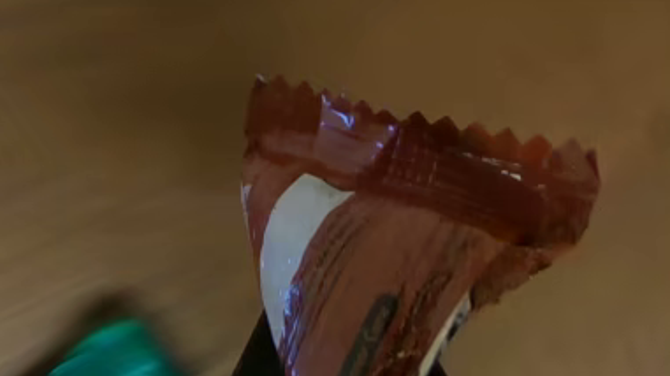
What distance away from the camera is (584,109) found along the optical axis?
1.302ft

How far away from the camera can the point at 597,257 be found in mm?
397

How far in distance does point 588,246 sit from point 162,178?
28.3 centimetres

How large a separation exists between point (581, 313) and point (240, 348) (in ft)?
0.75

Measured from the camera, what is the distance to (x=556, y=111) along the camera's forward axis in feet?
1.27

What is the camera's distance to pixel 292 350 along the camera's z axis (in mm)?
74

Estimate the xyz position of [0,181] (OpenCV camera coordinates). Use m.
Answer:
(-0.162, -0.003, 0.272)

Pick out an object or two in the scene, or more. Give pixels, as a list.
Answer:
- red packet (400, 243)

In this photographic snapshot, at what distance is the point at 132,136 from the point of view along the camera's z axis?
0.29 m

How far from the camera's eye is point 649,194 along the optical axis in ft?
1.36

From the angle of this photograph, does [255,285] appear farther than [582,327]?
No

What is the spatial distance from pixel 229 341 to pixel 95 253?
0.08 metres

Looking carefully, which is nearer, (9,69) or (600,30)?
(9,69)

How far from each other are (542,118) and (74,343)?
0.31 meters

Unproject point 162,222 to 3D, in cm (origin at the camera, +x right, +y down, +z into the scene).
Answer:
(-9.0, 1.8, 29.9)

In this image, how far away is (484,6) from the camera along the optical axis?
0.37 meters

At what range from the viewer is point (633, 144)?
41.1cm

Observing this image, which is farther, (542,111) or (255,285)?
(542,111)
